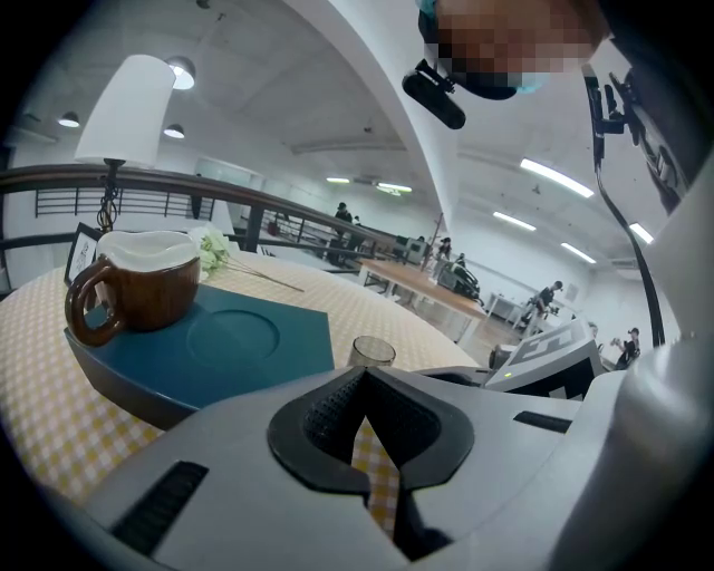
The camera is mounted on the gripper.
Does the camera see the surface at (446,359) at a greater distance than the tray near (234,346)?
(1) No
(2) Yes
2
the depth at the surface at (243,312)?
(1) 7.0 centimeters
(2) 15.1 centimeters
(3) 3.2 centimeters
2
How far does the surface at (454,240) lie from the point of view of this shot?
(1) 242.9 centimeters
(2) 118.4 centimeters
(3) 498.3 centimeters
3
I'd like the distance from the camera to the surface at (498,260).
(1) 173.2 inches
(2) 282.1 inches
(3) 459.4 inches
1
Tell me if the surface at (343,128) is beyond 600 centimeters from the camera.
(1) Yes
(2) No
2
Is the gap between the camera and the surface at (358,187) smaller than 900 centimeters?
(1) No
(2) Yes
2
